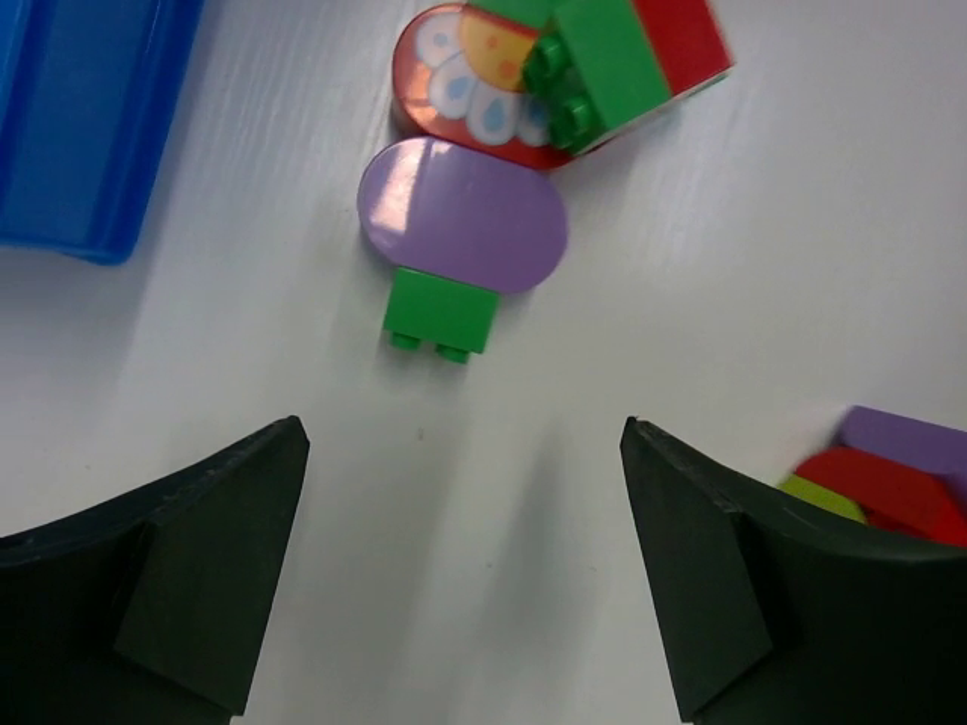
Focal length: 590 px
Within the camera frame, is the green brick @ [438, 310] situated up or down from the blue tray @ [92, 68]? -> down
Which horizontal direction does the green brick @ [438, 310] take toward the blue tray @ [92, 68] in this image, right or left? -> left
Is the green brick @ [438, 310] wider than a width of 0.3 inches? -> yes
